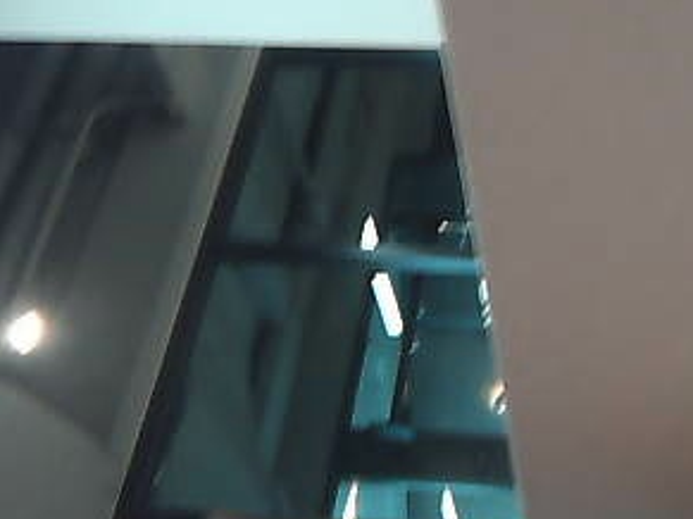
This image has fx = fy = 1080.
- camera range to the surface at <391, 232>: 578.8 cm
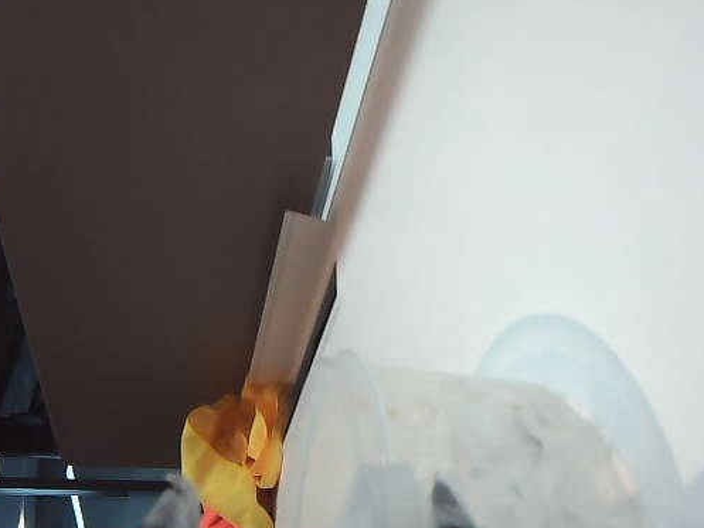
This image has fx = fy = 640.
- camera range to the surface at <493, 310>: 27.0 cm
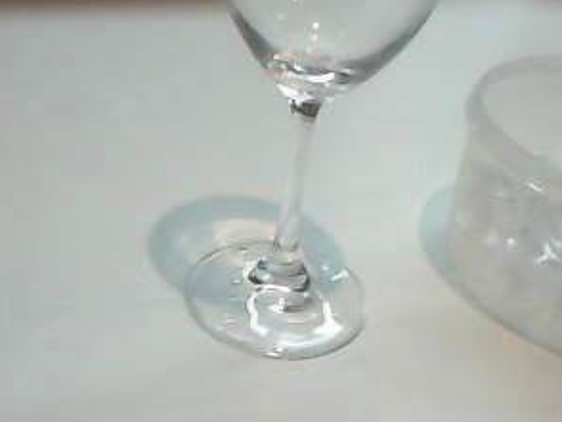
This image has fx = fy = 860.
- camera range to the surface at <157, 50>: 54.8 cm
